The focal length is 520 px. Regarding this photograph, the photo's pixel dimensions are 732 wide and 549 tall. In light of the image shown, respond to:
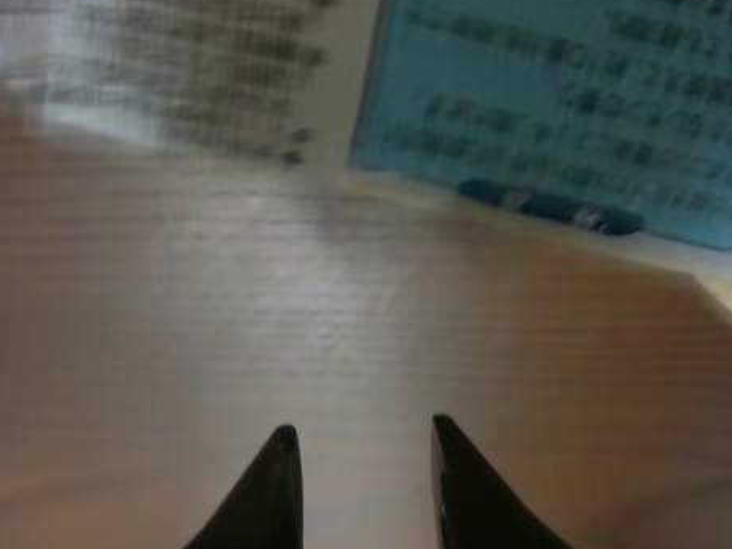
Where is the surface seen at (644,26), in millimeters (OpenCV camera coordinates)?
(50, -45, 95)

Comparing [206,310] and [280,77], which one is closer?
[280,77]

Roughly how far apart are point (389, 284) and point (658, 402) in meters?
0.086

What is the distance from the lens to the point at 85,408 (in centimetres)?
14.5

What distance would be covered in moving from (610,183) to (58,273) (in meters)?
0.126

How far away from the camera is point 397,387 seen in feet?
0.465

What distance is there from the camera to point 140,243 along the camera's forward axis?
11.6 cm

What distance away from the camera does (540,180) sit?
0.111 metres

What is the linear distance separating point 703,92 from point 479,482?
86 millimetres

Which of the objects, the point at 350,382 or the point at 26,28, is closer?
the point at 26,28

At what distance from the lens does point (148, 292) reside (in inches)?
4.88

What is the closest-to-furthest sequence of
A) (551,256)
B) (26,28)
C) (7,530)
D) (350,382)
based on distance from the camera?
(26,28), (551,256), (350,382), (7,530)

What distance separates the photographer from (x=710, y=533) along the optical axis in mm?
181

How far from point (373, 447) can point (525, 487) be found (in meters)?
0.052

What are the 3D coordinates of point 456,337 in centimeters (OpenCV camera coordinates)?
(2.3, 1.6, 13.3)

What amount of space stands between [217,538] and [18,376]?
0.110 meters

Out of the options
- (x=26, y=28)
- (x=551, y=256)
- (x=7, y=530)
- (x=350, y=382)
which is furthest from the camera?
(x=7, y=530)

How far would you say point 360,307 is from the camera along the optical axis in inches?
5.02

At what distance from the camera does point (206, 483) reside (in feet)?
0.535

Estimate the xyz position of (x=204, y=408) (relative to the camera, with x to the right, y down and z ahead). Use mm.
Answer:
(-45, 38, 145)

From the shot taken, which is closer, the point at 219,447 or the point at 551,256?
the point at 551,256

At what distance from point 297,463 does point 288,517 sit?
0.59 inches

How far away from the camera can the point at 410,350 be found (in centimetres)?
13.5
